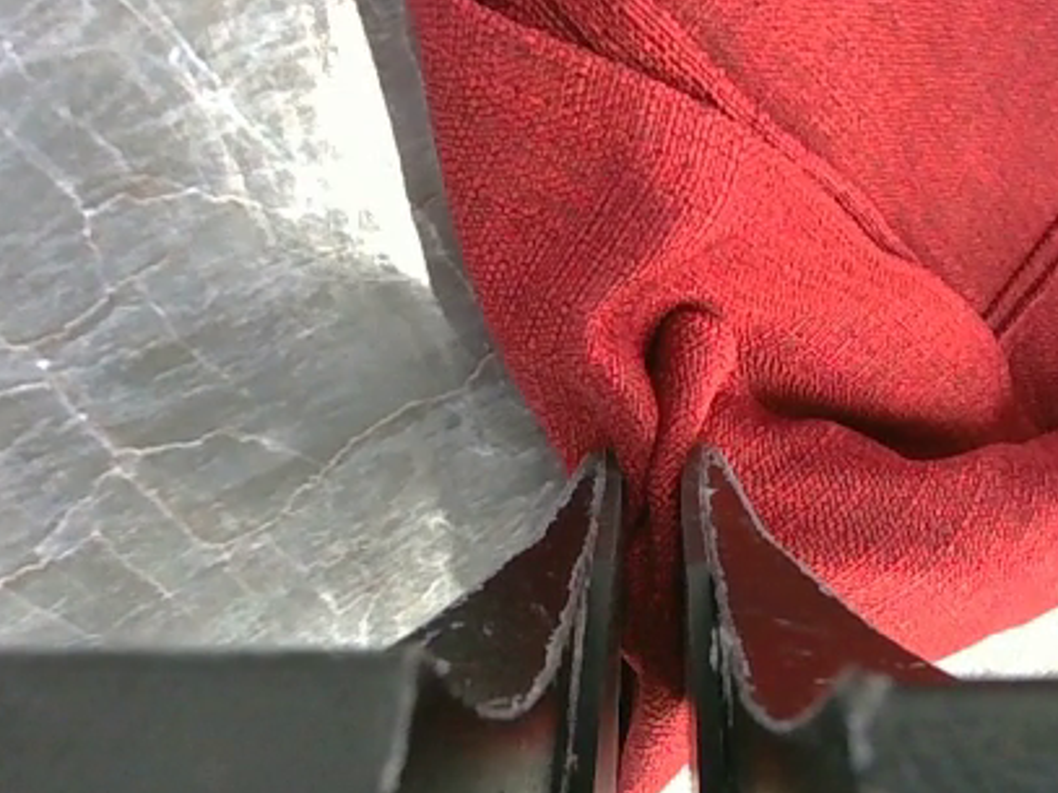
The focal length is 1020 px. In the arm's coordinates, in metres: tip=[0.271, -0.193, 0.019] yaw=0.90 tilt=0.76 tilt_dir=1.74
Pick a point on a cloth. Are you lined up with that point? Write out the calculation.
Cloth: at (918, 84)
Spot straight below the gripper: (653, 474)
Gap right in the image ≈ 0.057 m
Gap up in the image ≈ 0.052 m
Image right, in the arm's axes = (cos(yaw), sin(yaw)) = (cos(0.90), sin(0.90)) = (0.622, 0.783)
Image up, in the arm's axes = (-sin(yaw), cos(yaw)) = (-0.783, 0.622)
Move = gap right × image right + gap up × image up = 0.057 × (0.622, 0.783) + 0.052 × (-0.783, 0.622) = (-0.005, 0.077) m
Goal = tip + move = (0.271, -0.193) + (-0.005, 0.077) = (0.266, -0.116) m
Length of the move = √((-0.005)² + 0.077²) = 0.077 m
Lined up (within 0.02 m)? 0.077 ≥ 0.02, so no
